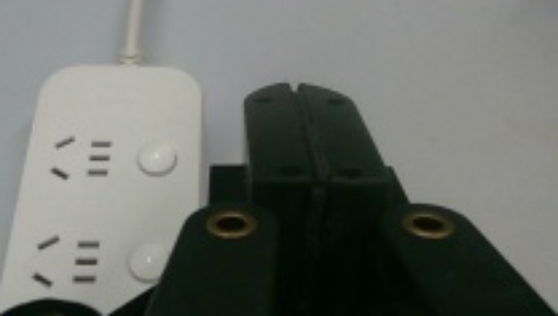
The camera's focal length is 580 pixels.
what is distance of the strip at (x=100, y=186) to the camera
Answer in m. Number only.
0.216
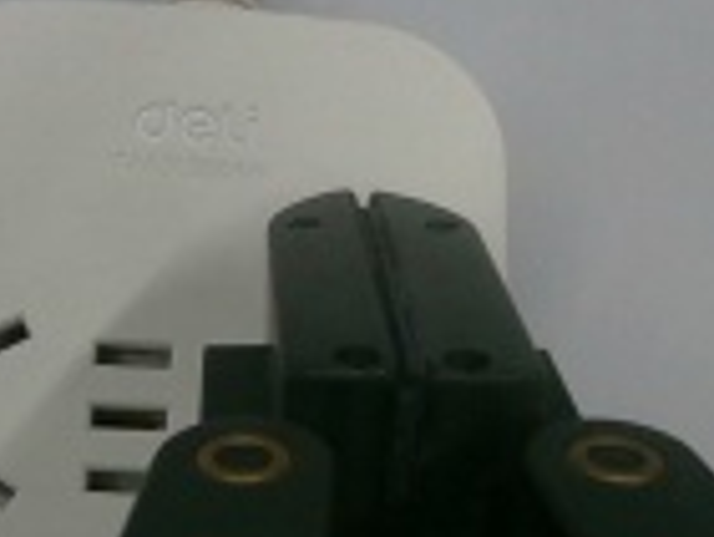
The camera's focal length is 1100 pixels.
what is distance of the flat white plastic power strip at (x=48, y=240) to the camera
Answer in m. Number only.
0.114
